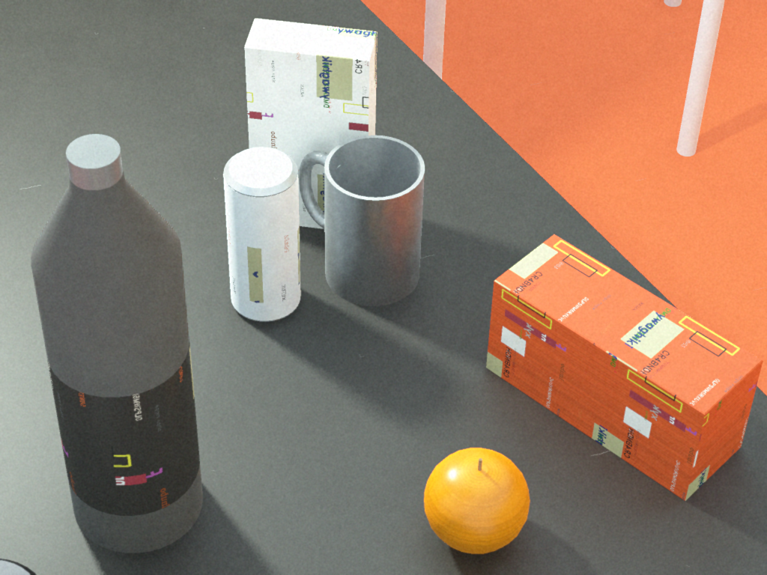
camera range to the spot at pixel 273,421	4.0 ft
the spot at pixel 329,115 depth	4.2 ft
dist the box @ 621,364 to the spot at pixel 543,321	0.2 ft
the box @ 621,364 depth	3.8 ft
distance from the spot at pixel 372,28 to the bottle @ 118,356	2.1 ft
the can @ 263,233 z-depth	4.0 ft
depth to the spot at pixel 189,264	4.4 ft
